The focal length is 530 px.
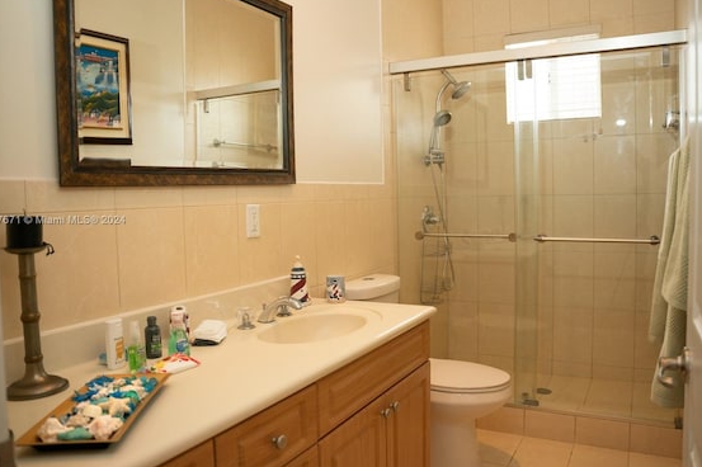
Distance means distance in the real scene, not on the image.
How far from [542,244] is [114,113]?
2301mm

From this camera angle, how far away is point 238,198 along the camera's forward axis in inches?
73.6

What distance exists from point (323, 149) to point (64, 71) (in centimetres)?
118

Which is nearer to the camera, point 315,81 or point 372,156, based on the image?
point 315,81

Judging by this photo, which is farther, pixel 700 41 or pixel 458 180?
pixel 458 180

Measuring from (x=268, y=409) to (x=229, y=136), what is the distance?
39.4 inches

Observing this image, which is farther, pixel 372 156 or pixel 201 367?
pixel 372 156

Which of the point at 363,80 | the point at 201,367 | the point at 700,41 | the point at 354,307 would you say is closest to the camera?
the point at 700,41

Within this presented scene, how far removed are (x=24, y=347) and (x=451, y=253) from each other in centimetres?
230

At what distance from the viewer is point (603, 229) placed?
9.46ft

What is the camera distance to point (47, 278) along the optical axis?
131 cm

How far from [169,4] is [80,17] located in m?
0.32

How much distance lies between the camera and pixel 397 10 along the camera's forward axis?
3.03 metres

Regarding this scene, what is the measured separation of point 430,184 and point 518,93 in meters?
0.69

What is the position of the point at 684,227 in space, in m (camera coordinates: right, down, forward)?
(1.10, -0.02, 1.71)

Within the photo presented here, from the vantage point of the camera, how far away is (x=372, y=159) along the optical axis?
2.77m

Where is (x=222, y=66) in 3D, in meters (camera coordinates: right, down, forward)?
(-0.43, -0.57, 1.80)

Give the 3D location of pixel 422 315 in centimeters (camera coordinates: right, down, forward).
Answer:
(25, 29, 188)

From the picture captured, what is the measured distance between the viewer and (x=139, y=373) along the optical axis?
48.1 inches

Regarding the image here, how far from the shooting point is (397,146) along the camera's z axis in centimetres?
299

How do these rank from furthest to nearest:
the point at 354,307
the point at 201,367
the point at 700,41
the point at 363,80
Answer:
the point at 363,80, the point at 354,307, the point at 201,367, the point at 700,41

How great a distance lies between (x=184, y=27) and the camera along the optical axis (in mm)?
1664

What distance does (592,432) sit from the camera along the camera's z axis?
108 inches
